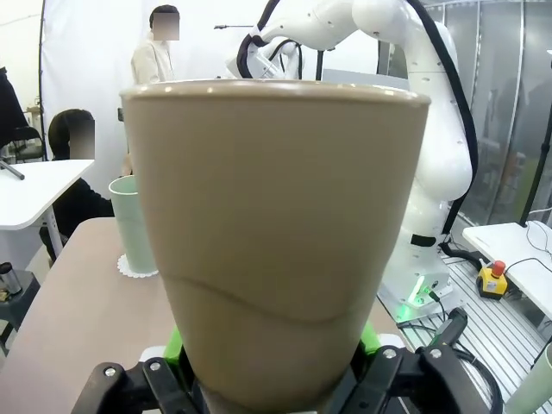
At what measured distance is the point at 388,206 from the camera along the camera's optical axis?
0.064 m

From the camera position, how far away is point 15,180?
0.890 metres

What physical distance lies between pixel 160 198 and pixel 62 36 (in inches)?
102.00

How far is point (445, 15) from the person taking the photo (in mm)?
2750

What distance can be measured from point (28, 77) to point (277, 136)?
193.82 inches

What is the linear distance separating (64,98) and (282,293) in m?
2.591

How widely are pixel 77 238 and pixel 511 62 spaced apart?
10.930 ft

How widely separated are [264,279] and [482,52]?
139.41 inches

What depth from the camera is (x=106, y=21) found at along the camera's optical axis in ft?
6.175

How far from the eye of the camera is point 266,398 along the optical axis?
88 mm

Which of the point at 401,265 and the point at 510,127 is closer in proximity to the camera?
the point at 401,265

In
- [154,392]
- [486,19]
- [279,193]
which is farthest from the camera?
[486,19]

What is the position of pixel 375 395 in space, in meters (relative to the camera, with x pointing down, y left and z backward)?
(0.052, -0.029, -0.074)

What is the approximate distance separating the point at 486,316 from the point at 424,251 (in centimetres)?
28.0

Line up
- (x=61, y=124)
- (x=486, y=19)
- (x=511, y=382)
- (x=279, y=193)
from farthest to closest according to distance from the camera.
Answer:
(x=486, y=19)
(x=61, y=124)
(x=511, y=382)
(x=279, y=193)

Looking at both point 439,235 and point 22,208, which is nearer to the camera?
point 439,235

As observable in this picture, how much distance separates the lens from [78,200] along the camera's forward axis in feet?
4.089

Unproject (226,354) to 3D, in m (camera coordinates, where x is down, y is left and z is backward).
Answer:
(0.040, 0.013, -0.080)

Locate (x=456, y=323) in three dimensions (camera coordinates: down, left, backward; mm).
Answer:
(248, -399, -569)

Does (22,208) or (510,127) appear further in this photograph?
(510,127)

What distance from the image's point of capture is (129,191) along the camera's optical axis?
19.99 inches

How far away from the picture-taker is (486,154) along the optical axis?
8.662 feet

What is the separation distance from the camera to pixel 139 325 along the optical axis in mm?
404
